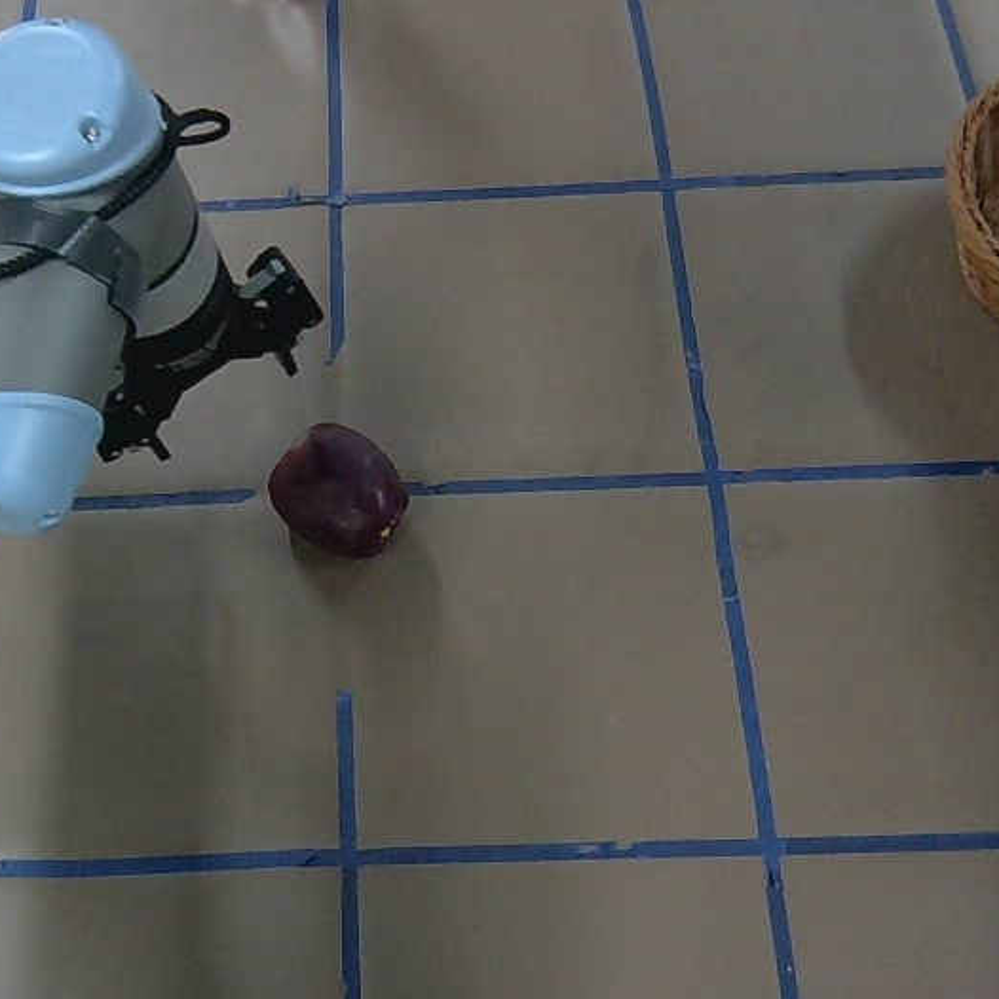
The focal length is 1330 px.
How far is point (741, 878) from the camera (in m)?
0.769
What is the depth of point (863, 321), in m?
0.913
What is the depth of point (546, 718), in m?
0.813
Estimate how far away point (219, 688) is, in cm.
83.3
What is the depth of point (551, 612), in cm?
83.9
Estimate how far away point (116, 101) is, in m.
0.502
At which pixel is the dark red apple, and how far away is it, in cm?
(339, 494), 81.1 cm
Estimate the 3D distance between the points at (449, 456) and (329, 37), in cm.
37.6
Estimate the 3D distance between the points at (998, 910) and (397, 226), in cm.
58.4
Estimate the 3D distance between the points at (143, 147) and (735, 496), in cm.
50.5
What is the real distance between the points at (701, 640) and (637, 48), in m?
0.482
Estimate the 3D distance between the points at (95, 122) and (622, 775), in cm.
50.4
